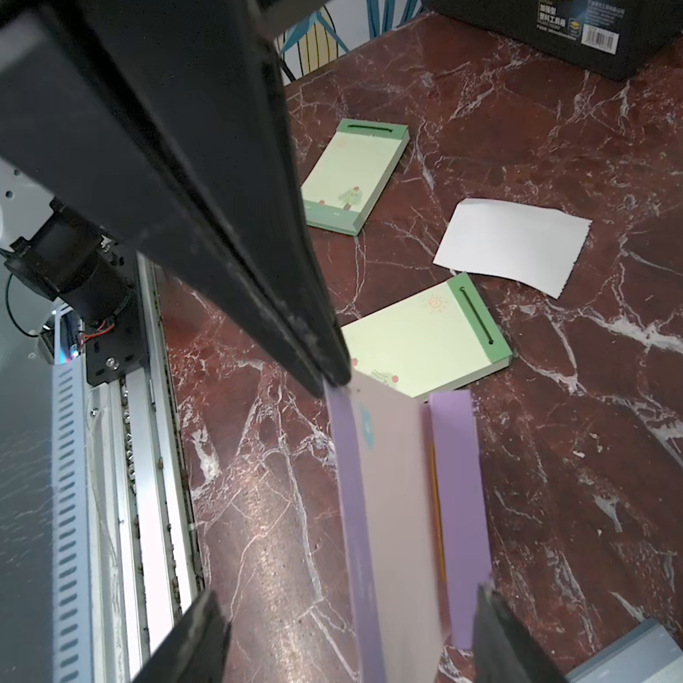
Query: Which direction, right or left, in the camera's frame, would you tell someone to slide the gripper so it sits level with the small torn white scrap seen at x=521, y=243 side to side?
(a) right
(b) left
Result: a
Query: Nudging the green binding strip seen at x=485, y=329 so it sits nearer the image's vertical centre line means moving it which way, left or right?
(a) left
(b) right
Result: a
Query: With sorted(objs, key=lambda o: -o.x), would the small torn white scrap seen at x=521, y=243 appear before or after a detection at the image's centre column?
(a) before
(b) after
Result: a
